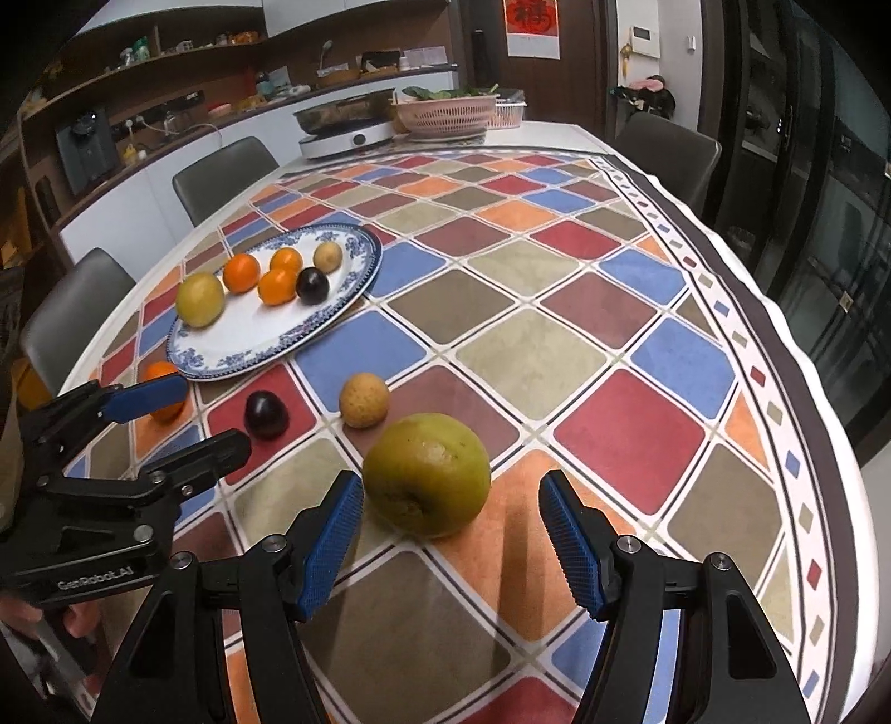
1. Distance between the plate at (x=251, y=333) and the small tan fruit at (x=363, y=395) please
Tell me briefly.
About 14.2 cm, straight-line.
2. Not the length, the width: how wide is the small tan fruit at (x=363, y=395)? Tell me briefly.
Probably around 2.5 cm.
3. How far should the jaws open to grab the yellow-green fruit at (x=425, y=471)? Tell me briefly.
About 4.4 cm across.
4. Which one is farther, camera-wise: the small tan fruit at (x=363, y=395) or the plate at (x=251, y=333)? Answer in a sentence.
The plate lies farther out.
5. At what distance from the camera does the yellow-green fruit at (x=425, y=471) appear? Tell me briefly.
About 11.0 cm from the camera.
